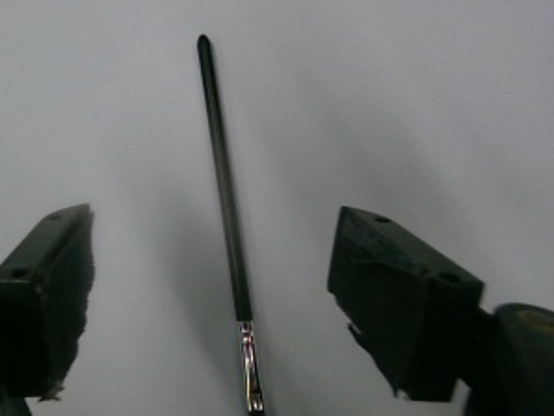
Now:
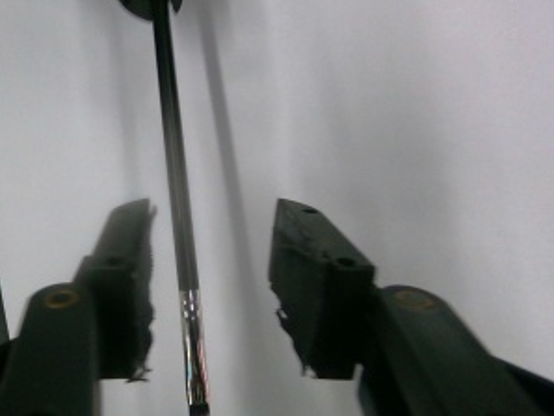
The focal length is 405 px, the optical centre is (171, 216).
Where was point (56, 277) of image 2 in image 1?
out of view
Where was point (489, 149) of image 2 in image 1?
out of view
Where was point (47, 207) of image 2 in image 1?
out of view
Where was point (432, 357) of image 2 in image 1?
on the gripper
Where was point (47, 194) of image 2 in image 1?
out of view
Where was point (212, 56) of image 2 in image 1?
out of view
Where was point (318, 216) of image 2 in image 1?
on the gripper
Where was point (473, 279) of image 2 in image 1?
out of view
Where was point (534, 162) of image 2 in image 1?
out of view
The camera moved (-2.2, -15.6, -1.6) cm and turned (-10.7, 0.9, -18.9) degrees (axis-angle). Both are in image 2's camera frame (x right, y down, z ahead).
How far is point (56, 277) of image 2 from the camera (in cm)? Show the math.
Match in image 1: out of view, so can't triangulate
Depth by eye ≈ 18.0 cm
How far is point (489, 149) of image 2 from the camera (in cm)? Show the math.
Match in image 1: out of view, so can't triangulate
Depth by eye ≈ 16.2 cm
